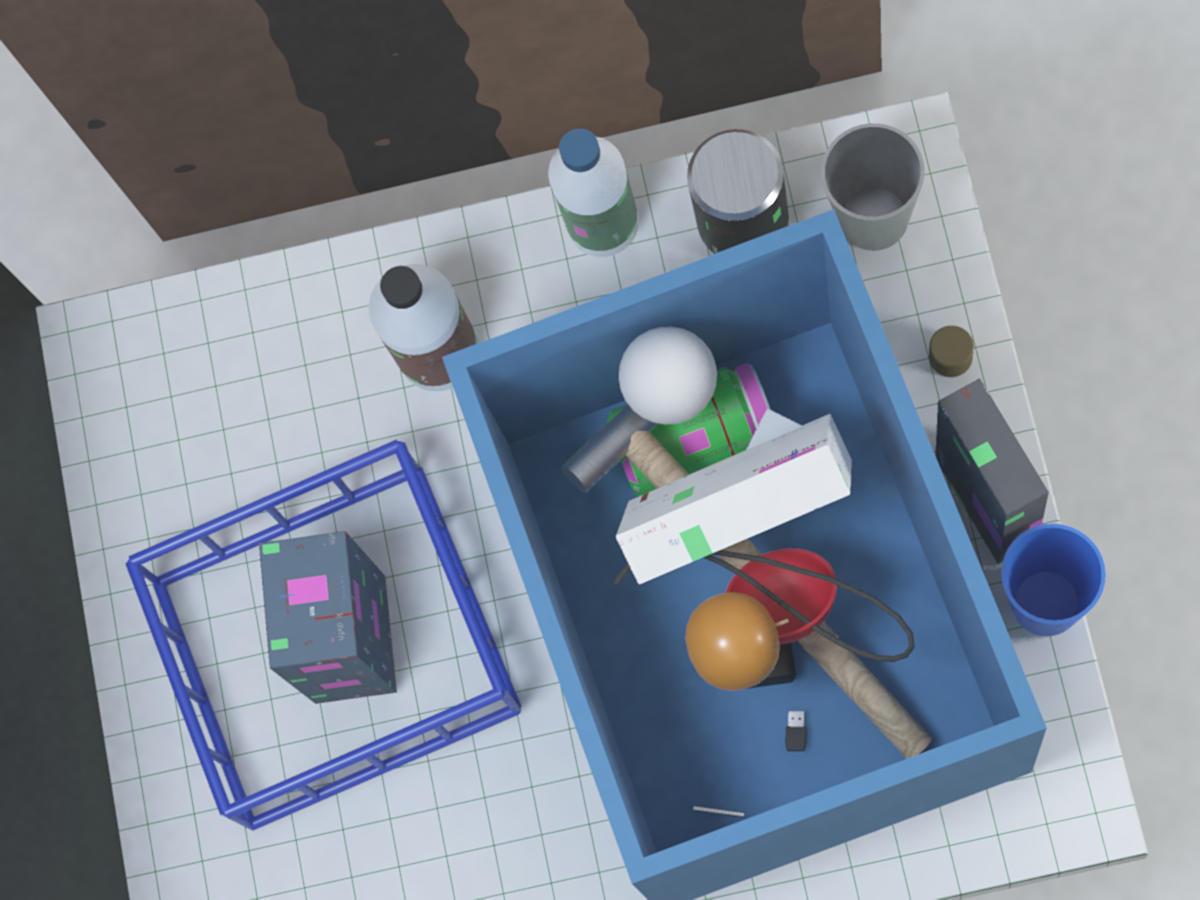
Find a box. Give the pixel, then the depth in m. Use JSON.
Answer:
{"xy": [735, 499], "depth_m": 1.870}

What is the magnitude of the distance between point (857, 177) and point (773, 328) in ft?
0.476

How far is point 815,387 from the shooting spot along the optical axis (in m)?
2.130

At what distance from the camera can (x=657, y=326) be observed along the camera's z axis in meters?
2.001

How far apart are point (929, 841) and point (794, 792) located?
10.8 centimetres

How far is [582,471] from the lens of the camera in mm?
1995

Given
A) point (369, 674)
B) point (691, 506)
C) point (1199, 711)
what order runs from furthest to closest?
point (1199, 711), point (369, 674), point (691, 506)

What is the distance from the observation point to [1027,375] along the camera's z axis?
2.785 meters

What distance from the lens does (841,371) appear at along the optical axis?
6.992 ft

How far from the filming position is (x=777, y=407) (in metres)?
2.129

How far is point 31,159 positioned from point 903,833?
1.400 meters

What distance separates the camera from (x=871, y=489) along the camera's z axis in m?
2.105

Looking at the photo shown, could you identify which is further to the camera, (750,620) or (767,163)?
(767,163)

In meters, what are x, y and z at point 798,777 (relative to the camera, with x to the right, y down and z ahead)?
(0.151, 0.249, 2.054)

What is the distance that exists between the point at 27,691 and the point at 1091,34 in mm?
1453

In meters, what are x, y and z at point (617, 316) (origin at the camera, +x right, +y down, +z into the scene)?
(0.013, -0.096, 1.949)

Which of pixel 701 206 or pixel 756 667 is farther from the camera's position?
pixel 701 206

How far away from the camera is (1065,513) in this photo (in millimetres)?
2744

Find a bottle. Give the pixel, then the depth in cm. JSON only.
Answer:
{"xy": [420, 323], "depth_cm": 203.6}
